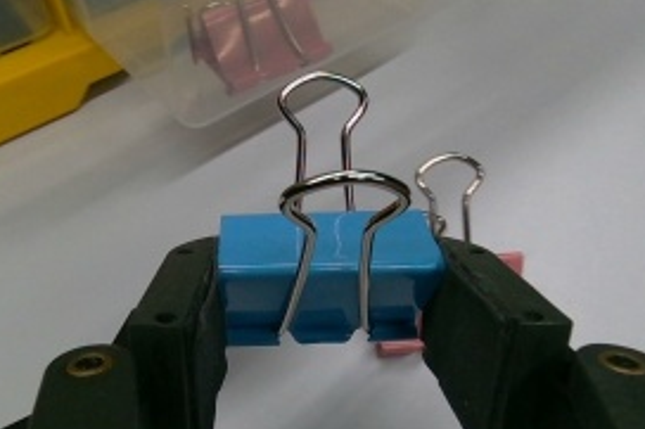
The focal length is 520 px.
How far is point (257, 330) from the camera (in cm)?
9.6
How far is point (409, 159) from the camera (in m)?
0.196
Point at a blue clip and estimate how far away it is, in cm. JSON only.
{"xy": [318, 280], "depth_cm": 8.8}
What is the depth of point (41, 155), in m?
0.196
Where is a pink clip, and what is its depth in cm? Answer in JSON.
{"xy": [254, 36], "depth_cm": 15.9}
